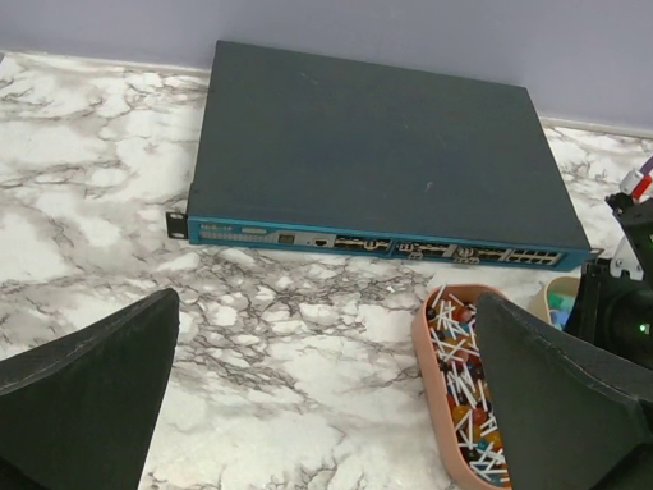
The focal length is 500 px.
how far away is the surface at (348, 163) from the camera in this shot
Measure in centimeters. 56.3
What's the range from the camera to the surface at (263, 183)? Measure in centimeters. 52.3
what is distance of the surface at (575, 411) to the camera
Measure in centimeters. 8.4
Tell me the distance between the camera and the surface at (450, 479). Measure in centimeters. 42.9
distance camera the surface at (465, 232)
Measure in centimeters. 53.6
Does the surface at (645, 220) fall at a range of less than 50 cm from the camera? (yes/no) Yes.
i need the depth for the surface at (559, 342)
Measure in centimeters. 10.0
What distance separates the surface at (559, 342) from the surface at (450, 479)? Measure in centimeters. 38.1
